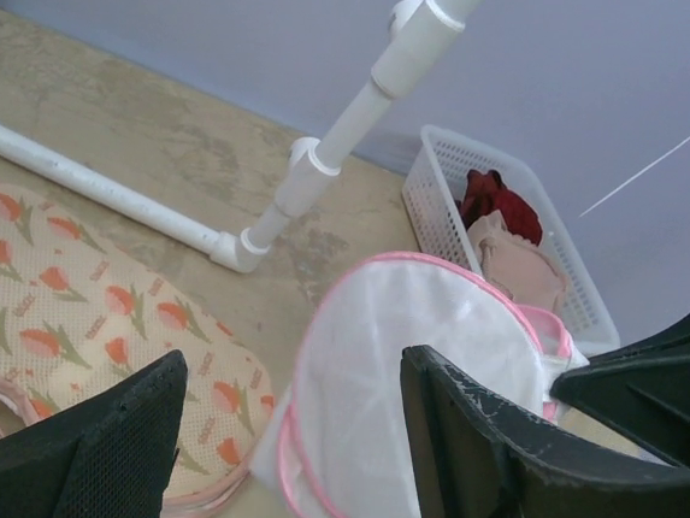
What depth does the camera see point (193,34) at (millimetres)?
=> 644 mm or so.
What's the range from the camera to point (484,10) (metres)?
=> Maybe 0.667 m.
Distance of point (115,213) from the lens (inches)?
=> I'd estimate 19.7 in.
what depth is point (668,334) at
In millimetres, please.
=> It's 276 mm away.
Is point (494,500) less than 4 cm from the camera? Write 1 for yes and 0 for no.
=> 0
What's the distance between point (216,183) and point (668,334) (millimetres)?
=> ~474 mm
